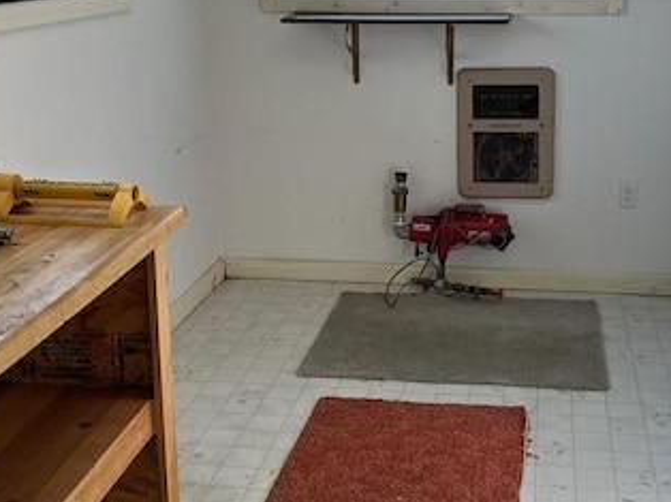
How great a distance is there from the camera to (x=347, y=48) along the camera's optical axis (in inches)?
160

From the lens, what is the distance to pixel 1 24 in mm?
2584

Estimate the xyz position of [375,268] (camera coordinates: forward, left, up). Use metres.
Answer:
(4.29, -0.17, -0.07)

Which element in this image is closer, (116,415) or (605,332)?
(116,415)

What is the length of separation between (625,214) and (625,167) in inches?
7.6

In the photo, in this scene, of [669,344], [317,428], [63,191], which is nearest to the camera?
[63,191]

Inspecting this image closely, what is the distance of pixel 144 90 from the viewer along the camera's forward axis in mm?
3503

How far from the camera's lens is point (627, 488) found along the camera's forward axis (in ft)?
8.75

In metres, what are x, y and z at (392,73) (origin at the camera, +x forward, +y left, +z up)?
(4.07, -0.23, 0.71)

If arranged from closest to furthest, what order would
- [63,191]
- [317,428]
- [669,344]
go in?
[63,191], [317,428], [669,344]

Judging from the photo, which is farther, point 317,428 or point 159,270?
point 317,428

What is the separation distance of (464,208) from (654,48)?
0.97 m

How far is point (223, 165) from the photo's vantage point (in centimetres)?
431

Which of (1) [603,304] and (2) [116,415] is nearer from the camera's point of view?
(2) [116,415]

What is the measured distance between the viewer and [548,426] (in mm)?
3024

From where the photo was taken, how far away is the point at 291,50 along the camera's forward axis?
162 inches

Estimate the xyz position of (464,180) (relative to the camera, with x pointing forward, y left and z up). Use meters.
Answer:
(4.11, -0.53, 0.29)

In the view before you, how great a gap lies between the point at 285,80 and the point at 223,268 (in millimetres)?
843

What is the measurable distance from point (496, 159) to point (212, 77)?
120cm

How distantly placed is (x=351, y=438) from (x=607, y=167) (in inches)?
67.3

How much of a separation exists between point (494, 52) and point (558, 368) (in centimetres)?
131

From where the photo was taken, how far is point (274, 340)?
372 cm

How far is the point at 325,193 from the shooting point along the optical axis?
14.0 feet
